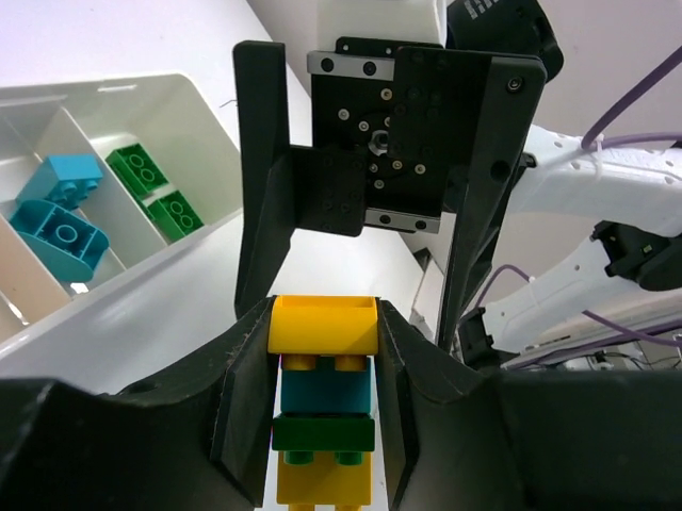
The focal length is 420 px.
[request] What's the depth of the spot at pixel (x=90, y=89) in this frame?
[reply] 31.0cm
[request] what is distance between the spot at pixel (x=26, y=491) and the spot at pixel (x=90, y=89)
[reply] 35.2cm
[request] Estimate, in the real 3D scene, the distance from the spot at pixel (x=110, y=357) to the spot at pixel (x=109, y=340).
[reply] 1.4cm
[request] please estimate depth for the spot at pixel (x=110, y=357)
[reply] 32.4cm
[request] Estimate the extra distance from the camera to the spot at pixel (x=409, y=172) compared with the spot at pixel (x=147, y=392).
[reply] 15.1cm
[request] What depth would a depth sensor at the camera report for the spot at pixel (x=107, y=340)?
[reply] 32.7cm
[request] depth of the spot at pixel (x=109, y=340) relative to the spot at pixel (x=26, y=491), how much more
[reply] 29.4cm
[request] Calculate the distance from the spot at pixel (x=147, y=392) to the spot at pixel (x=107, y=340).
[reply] 30.5cm
